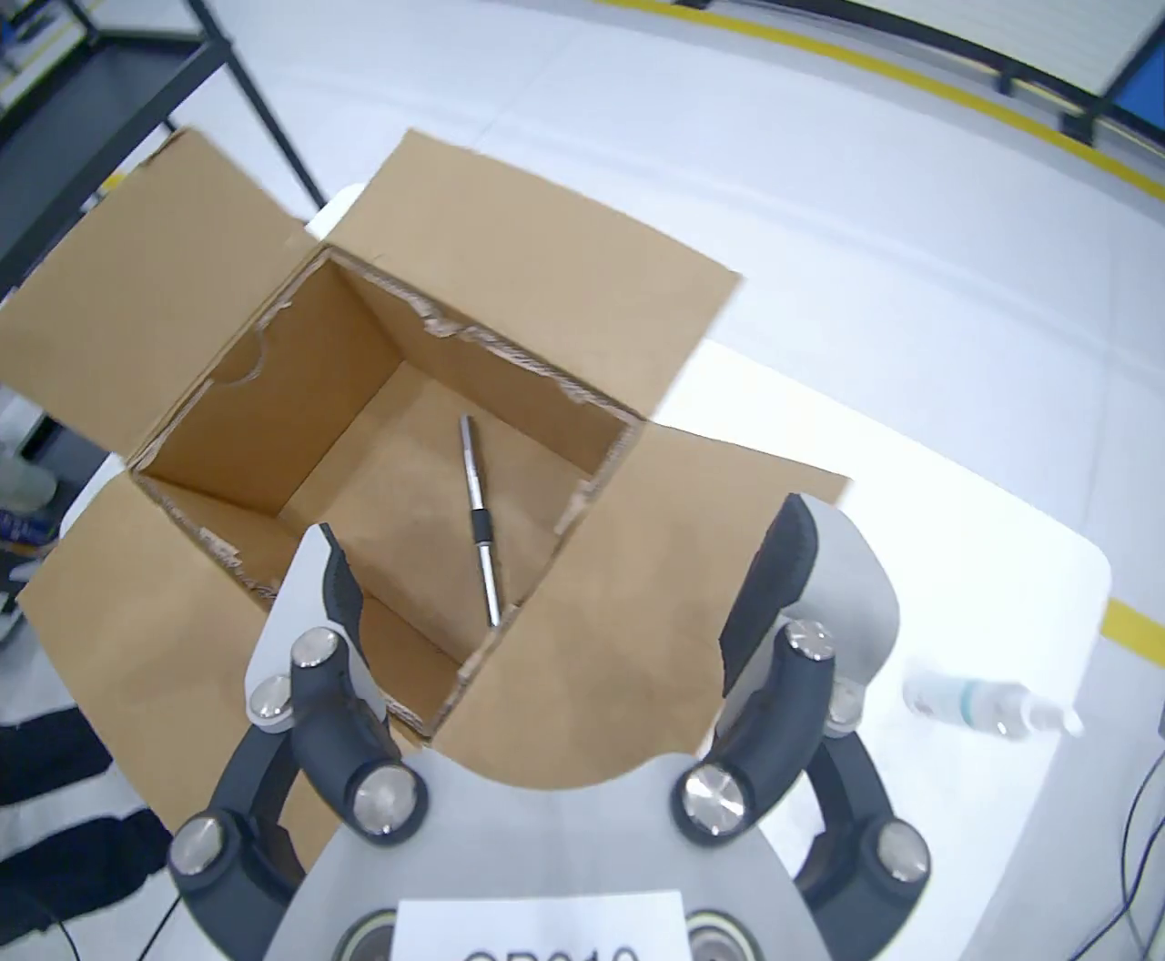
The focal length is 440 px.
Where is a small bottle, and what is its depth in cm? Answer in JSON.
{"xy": [976, 702], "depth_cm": 29.5}
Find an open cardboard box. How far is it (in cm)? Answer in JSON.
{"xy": [538, 238], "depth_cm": 31.8}
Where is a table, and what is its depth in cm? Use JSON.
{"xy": [957, 547], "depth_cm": 38.9}
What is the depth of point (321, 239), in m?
0.347
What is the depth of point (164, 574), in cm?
27.5
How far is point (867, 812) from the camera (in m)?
0.067
